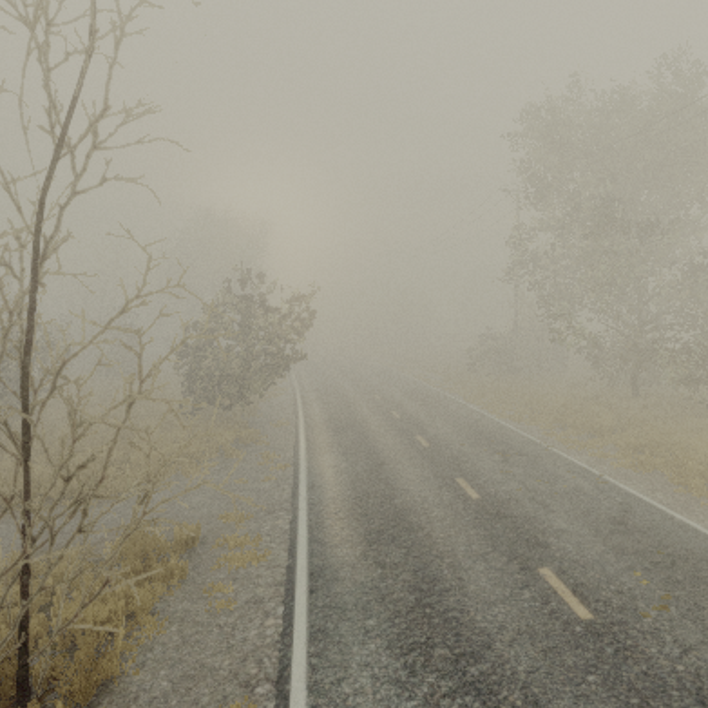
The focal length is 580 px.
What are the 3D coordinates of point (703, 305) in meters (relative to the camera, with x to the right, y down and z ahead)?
(14.35, -1.98, 22.33)

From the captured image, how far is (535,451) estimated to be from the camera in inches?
659

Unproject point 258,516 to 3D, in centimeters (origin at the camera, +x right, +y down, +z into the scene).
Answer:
(-194, 333, 1317)

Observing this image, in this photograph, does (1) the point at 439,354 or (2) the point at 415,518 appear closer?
(2) the point at 415,518

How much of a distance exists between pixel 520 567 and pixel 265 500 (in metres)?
6.75

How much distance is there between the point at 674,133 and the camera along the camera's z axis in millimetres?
21598

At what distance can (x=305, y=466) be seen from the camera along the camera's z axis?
54.1 feet

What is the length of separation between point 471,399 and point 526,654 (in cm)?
2052

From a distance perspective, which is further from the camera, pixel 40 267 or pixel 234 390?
pixel 234 390

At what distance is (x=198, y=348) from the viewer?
24.1 metres

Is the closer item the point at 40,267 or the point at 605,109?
the point at 40,267

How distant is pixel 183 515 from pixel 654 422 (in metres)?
15.5

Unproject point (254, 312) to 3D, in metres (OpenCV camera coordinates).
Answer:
(-3.88, -1.78, 23.71)

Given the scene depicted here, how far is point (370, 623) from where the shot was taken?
815cm

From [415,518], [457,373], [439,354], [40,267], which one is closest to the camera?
[40,267]

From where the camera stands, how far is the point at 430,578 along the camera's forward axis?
9.21m

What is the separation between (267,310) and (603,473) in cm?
1303

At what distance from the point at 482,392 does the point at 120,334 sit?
2493cm

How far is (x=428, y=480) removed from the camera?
14.2 m

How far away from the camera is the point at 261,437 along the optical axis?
21.3 m

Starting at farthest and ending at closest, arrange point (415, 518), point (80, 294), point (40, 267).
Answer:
point (80, 294), point (415, 518), point (40, 267)
